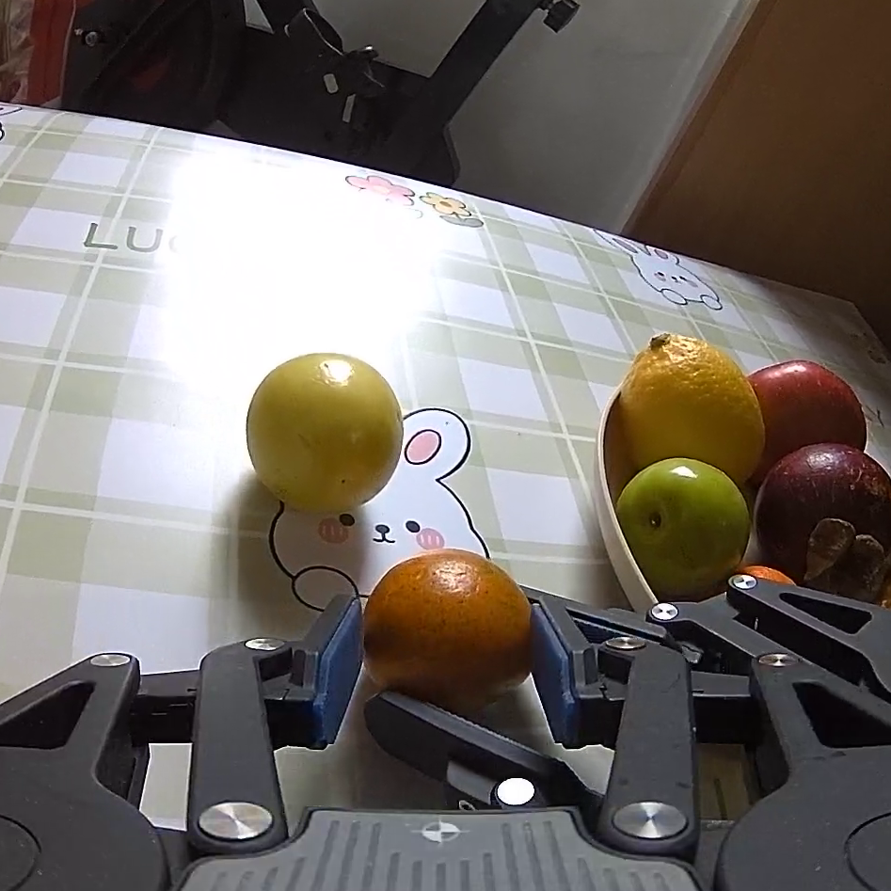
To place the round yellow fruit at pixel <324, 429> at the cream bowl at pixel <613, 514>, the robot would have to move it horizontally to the right in the image.
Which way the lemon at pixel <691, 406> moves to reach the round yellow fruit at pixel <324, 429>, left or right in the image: left.
